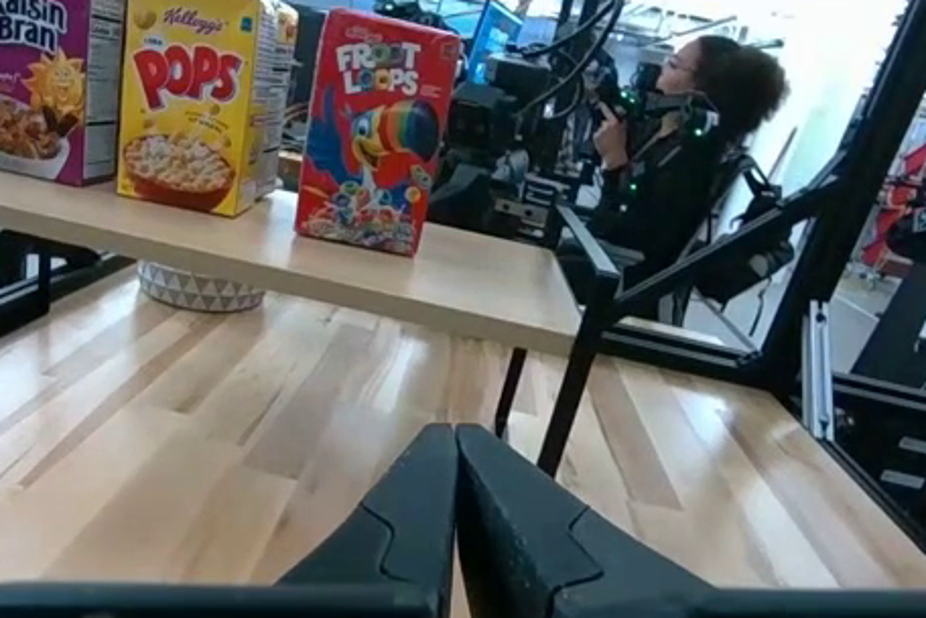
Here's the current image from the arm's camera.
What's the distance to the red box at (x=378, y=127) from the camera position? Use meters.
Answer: Measured from the camera, the red box at (x=378, y=127) is 0.37 m away.
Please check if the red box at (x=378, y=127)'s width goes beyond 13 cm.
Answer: No.
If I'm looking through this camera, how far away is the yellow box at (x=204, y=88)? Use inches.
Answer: From the lens, the yellow box at (x=204, y=88) is about 14 in away.
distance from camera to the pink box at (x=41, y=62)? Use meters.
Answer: Seen from the camera, the pink box at (x=41, y=62) lies at a depth of 0.37 m.
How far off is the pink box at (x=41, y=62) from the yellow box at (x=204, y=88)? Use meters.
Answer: The distance from the yellow box at (x=204, y=88) to the pink box at (x=41, y=62) is 0.09 m.
